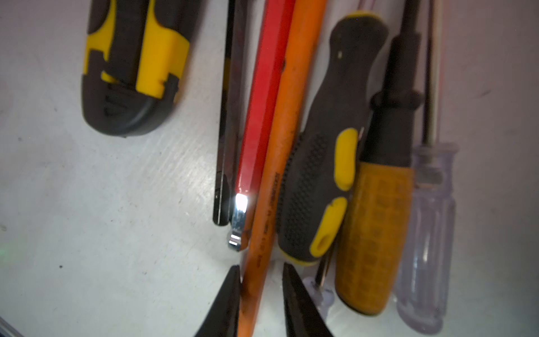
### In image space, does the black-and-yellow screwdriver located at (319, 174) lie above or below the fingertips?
The black-and-yellow screwdriver located at (319, 174) appears above the fingertips in the image.

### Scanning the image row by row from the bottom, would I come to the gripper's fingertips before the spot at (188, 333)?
No.

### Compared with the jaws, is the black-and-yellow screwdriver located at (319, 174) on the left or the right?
Right, no doubt.

